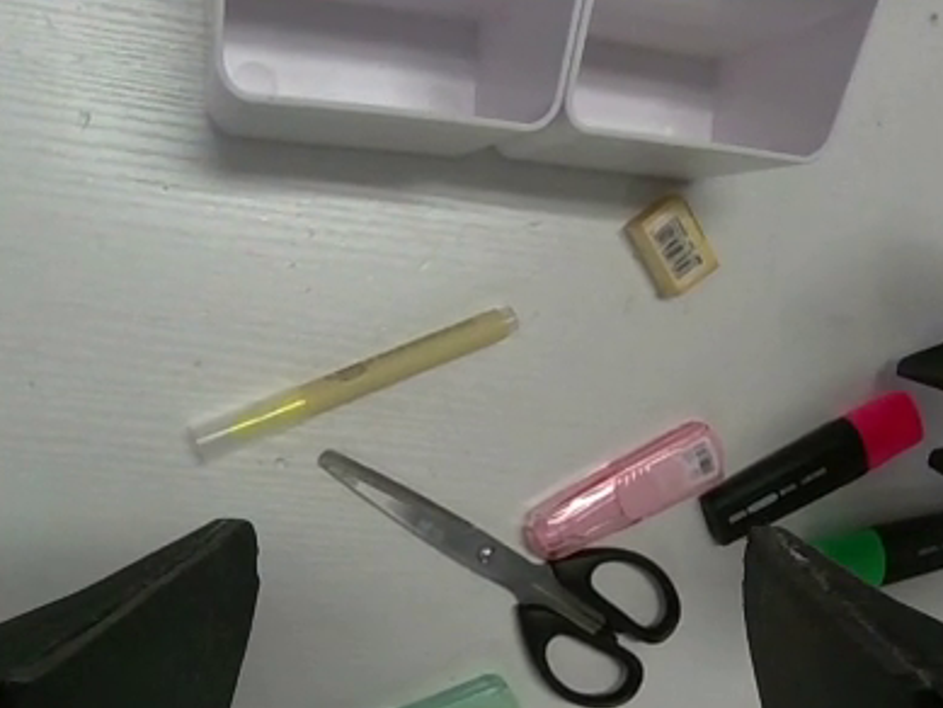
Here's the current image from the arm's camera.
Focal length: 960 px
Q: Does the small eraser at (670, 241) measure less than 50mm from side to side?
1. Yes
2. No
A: 1
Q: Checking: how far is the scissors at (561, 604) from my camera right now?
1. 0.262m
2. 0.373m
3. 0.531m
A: 2
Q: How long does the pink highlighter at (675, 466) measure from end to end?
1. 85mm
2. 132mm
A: 1
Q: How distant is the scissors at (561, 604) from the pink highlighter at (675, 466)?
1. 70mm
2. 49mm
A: 1
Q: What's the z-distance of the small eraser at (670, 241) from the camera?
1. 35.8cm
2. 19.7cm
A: 1
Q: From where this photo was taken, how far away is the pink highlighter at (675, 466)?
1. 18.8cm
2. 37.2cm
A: 2
